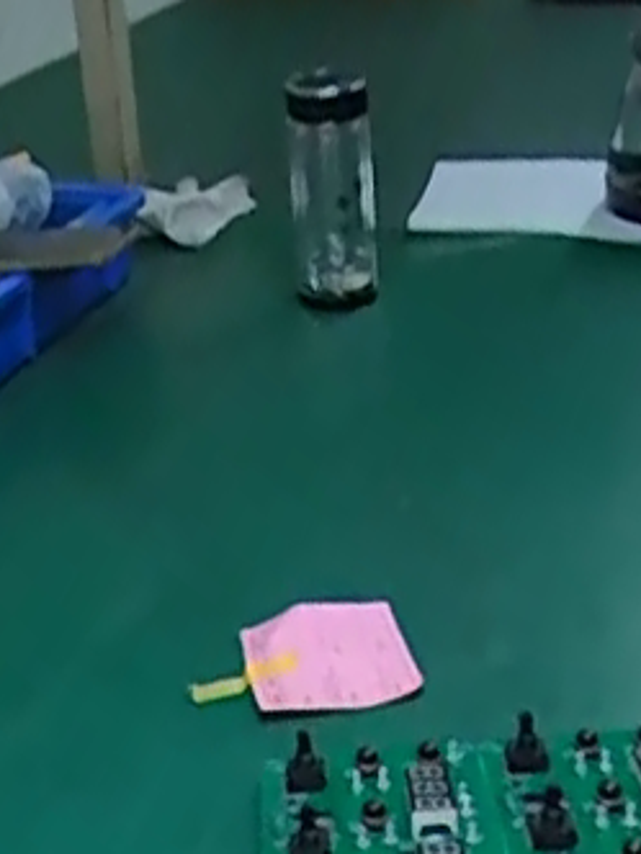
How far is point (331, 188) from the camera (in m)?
1.14
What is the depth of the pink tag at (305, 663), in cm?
74.3
